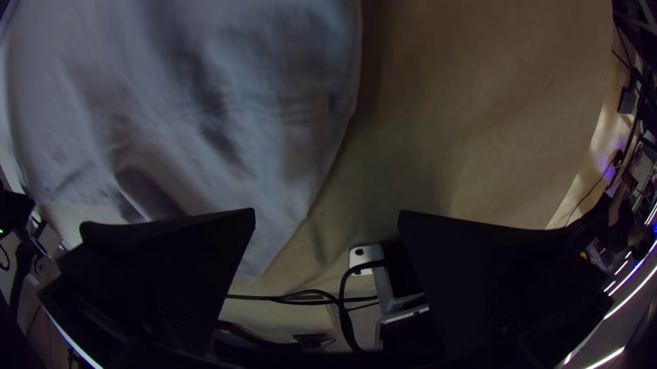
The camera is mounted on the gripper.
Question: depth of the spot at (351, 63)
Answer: It's 0.106 m away.

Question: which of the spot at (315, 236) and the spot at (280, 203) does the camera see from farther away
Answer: The spot at (315, 236) is further away.

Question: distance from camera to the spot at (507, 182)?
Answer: Close to 0.164 m.

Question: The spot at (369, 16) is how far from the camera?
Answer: Roughly 0.094 m from the viewpoint.

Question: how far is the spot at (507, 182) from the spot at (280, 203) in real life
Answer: My estimate is 0.192 m.

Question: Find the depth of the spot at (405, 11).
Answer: The camera is 0.092 m from the spot at (405, 11).

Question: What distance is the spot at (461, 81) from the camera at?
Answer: Somewhere near 0.113 m.

